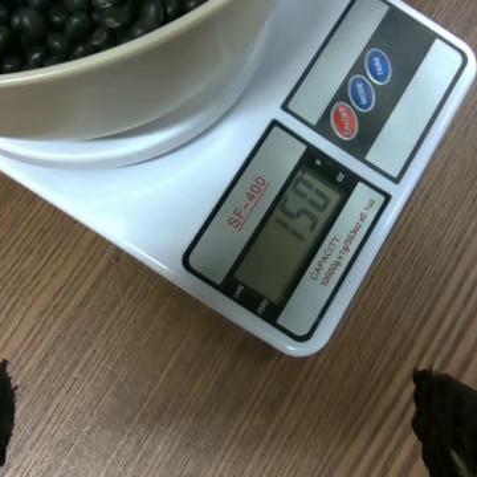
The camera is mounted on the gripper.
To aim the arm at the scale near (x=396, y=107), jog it 7 centimeters right and 4 centimeters up.
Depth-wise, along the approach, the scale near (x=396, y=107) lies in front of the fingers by 11 centimeters.
